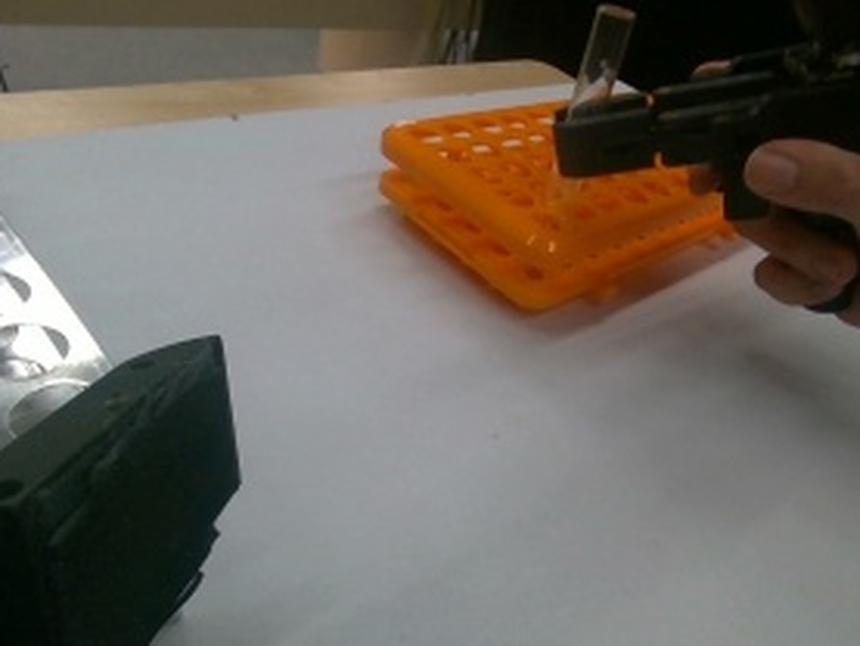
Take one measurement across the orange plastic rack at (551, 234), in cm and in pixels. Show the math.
Real size ≈ 14.9 cm
Edge pixels: (399, 125), (645, 264)
Size in pixels = √((645 − 399)² + (264 − 125)²) = 283 px
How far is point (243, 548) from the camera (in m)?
0.207
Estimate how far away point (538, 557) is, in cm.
22.9
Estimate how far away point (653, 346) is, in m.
0.338
